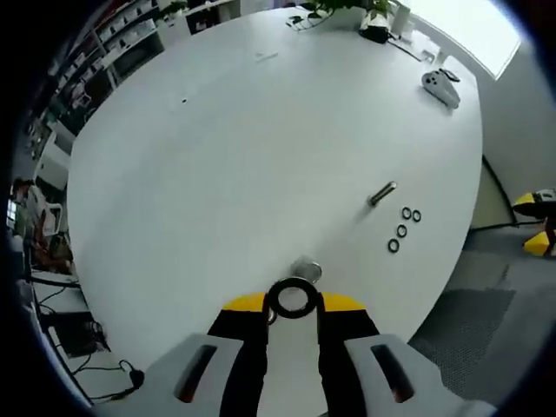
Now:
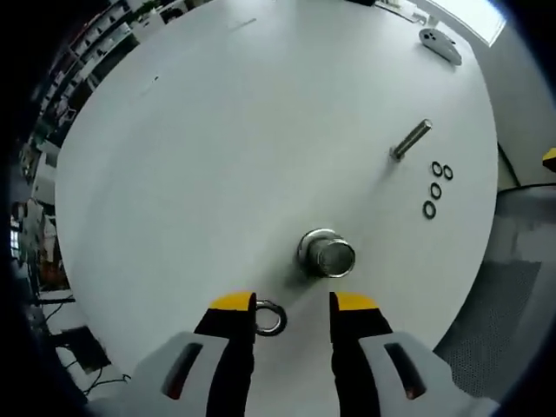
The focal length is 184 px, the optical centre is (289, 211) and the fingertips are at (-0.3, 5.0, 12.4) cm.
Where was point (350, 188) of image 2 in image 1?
[331, 226]
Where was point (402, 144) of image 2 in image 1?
[377, 194]
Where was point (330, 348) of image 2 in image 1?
[317, 349]
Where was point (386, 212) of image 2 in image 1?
[356, 245]
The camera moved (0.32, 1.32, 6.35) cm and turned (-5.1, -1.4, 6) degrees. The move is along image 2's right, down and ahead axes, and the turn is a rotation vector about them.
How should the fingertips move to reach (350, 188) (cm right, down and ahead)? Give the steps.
Same point in image 1: (331, 226)
Lens distortion: small
With the camera's turn undone = (331, 226) rotated by (5.1, 1.4, -6) degrees = (336, 205)
Disparity in y = 205 - 188 = 17 px
Pixels from centre = 205 - 211 = -6 px
Depth = (focal length * move down - pixels from centre * move ahead) / disparity = (184 * 1.32 - (-6) * 6.35) / 17 = (242.88 - (-38.1)) / 17 = 280.98 / 17 = 16.5 cm
Right of the camera ~ 5.7 cm
Down from the camera ~ -2.1 cm
Offset = (right, down, depth) - fingertips = (5.7, -2.1, 16.5) - (-0.3, 5.0, 12.4) = (6.0, -7.1, 4.1) cm
Between the fingers? no
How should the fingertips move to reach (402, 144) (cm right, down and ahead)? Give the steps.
Same point in image 1: (377, 194)
Lens distortion: too large to triangulate
Depth by eye ~ 13.8 cm
Right of the camera ~ 10.4 cm
Down from the camera ~ -6.2 cm
Offset = (right, down, depth) - fingertips = (10.4, -6.2, 13.8) - (-0.3, 5.0, 12.4) = (10.7, -11.2, 1.4) cm
Between the fingers? no
